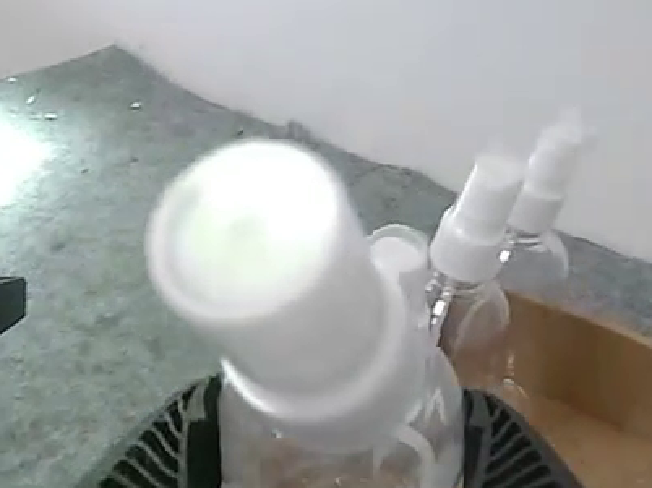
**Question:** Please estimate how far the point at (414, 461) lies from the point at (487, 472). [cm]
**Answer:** 1.6 cm

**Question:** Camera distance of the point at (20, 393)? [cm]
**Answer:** 36.3 cm

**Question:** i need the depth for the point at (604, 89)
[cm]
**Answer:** 48.1 cm

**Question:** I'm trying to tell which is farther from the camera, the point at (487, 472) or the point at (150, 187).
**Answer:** the point at (150, 187)

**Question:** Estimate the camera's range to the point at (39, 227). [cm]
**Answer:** 47.9 cm

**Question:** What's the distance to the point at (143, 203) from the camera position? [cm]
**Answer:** 51.4 cm

